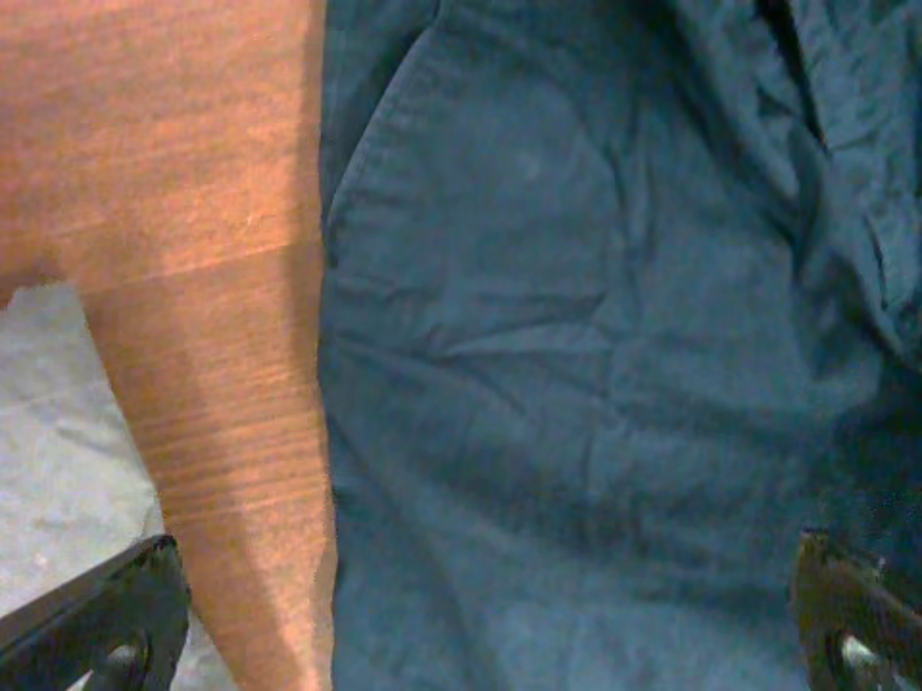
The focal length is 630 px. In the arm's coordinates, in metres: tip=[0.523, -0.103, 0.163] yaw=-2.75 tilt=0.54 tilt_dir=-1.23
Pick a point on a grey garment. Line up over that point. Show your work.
Grey garment: at (16, 498)
Spot straight below the gripper: (476, 461)
Offset right in the picture ≈ -0.164 m
Offset up in the picture ≈ -0.011 m
Picture right, in the arm's axes = (cos(yaw), sin(yaw)) = (cos(-2.75), sin(-2.75)) = (-0.924, -0.382)
Picture up, in the arm's axes = (-sin(yaw), cos(yaw)) = (0.382, -0.924)
Move = offset right × picture right + offset up × picture up = -0.164 × (-0.924, -0.382) + (-0.011) × (0.382, -0.924) = (0.147, 0.073) m
Target = tip + move = (0.523, -0.103) + (0.147, 0.073) = (0.670, -0.030) m
Distance to move = √(0.147² + 0.073²) = 0.164 m
Already lined up (within 0.02 m)? 0.164 ≥ 0.02, so no
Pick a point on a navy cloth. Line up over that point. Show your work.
Navy cloth: at (715, 296)
Spot straight below the gripper: (476, 461)
Offset right in the picture ≈ 0.103 m
Offset up in the picture ≈ 0.072 m
Picture right, in the arm's axes = (cos(yaw), sin(yaw)) = (cos(-2.75), sin(-2.75)) = (-0.924, -0.382)
Picture up, in the arm's axes = (-sin(yaw), cos(yaw)) = (0.382, -0.924)
Move = offset right × picture right + offset up × picture up = 0.103 × (-0.924, -0.382) + 0.072 × (0.382, -0.924) = (-0.068, -0.106) m
Target = tip + move = (0.523, -0.103) + (-0.068, -0.106) = (0.455, -0.209) m
Distance to move = √((-0.068)² + (-0.106)²) = 0.126 m
Already lined up (within 0.02 m)? 0.126 ≥ 0.02, so no
